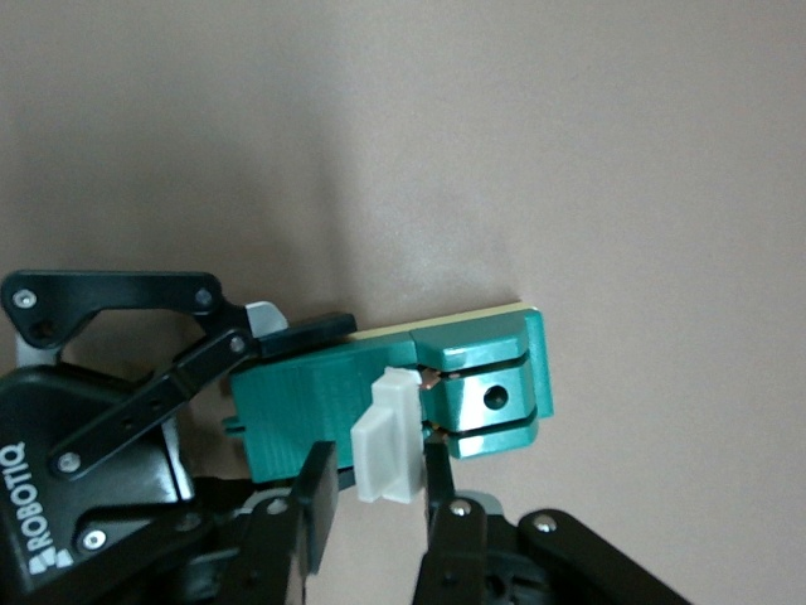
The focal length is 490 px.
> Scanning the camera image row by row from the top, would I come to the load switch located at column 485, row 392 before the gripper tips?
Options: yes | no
yes
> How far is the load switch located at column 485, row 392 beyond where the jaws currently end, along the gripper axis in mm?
9 mm.
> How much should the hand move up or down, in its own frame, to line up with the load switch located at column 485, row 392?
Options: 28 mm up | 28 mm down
28 mm up
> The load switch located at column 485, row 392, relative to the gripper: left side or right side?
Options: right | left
right
